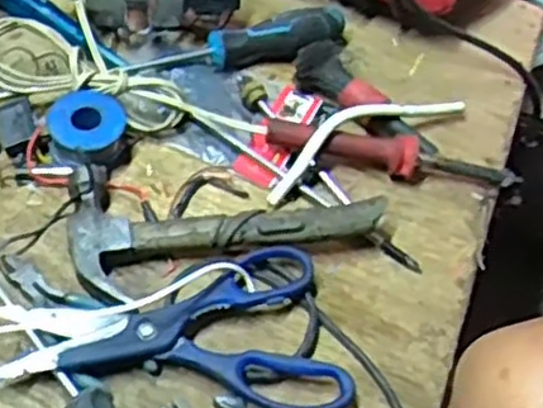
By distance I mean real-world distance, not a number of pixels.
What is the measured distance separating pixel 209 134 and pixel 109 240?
128 mm

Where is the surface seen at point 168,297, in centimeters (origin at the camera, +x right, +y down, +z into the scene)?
(-6.4, 5.8, 53.6)

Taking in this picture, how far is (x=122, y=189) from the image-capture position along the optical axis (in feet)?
1.920

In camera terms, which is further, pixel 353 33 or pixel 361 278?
pixel 353 33

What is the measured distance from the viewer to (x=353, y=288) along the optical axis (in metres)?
0.564

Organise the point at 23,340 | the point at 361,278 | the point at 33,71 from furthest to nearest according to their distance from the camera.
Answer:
the point at 33,71 → the point at 361,278 → the point at 23,340

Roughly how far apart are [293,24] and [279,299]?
231 millimetres

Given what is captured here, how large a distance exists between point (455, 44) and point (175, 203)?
0.879 ft

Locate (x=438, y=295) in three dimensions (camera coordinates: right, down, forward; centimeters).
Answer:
(10.7, 5.9, 57.1)

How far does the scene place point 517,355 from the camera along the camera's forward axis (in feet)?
1.396

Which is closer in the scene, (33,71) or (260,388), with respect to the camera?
(260,388)

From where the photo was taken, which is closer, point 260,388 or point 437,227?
point 260,388

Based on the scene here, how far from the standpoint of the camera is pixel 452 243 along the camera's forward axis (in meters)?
0.596

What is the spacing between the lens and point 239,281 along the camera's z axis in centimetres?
53.9

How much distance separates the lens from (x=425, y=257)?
0.588 metres

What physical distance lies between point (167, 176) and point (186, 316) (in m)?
0.121

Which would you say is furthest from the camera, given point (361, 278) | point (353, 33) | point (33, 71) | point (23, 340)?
point (353, 33)

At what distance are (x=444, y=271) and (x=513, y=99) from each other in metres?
0.175

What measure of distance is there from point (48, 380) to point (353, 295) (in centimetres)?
19.7

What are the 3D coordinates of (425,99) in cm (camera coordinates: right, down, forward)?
(11.8, -8.1, 67.3)

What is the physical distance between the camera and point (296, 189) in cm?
59.9

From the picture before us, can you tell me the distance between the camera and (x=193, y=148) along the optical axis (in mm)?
618

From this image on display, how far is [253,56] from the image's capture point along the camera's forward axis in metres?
0.669
